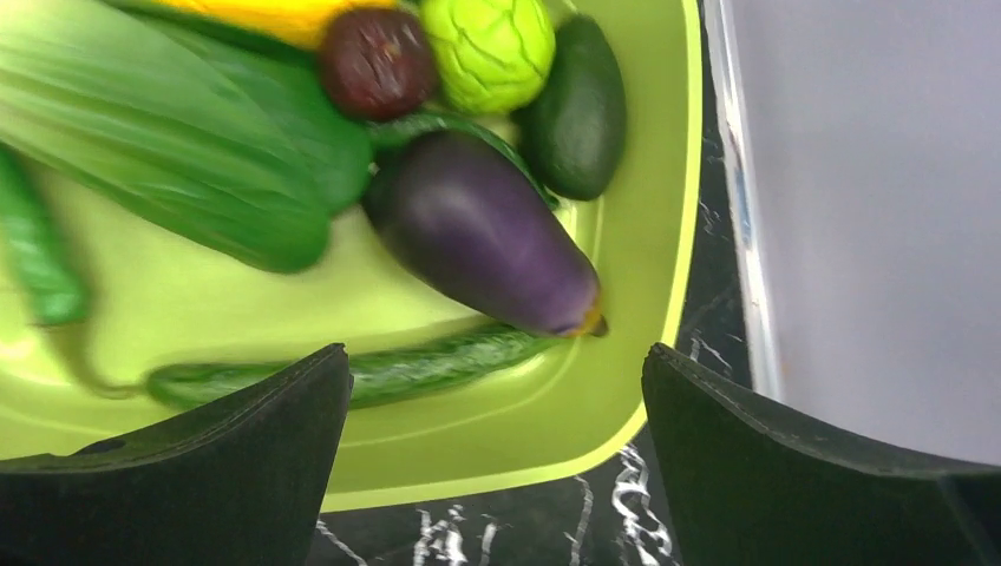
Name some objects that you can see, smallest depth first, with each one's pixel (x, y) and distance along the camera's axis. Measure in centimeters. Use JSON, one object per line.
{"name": "green leafy vegetable", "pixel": [96, 93], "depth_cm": 17.1}
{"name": "green chili pepper", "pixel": [37, 257], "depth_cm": 21.0}
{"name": "dark red round fruit", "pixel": [377, 64], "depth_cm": 21.3}
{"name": "purple eggplant", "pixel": [449, 206], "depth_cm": 22.4}
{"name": "green cucumber", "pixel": [385, 137], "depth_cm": 24.4}
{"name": "yellow-green plastic tray", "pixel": [163, 297], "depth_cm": 25.1}
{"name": "green avocado", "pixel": [574, 133], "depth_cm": 25.7}
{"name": "green cucumber", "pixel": [381, 377], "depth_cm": 26.4}

